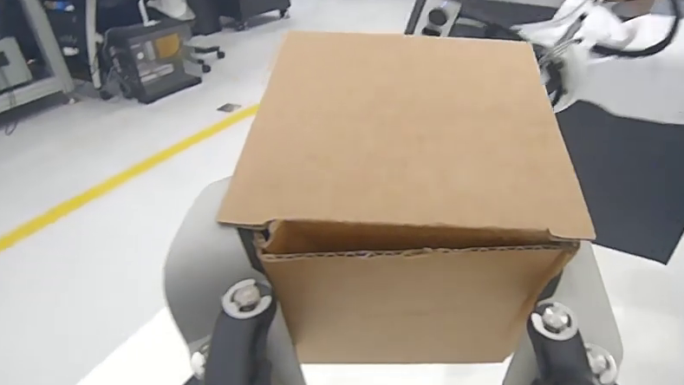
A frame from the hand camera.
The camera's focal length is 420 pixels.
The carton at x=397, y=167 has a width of 9 cm.
